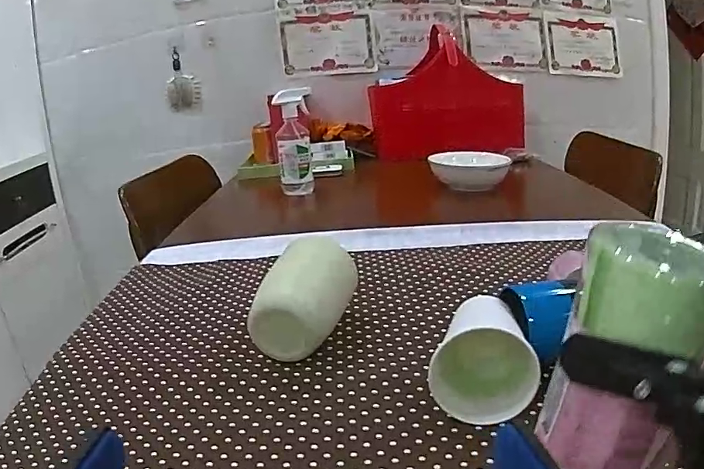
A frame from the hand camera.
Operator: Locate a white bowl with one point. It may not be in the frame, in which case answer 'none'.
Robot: (467, 168)
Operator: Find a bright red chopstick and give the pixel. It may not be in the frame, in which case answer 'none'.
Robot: none
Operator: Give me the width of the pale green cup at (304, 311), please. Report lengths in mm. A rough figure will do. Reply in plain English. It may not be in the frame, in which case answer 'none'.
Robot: Just about 73 millimetres.
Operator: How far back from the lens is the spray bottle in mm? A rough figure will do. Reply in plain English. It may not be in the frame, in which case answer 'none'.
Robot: About 916 millimetres.
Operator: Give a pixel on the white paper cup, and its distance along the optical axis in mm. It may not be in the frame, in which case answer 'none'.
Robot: (483, 358), 312 millimetres
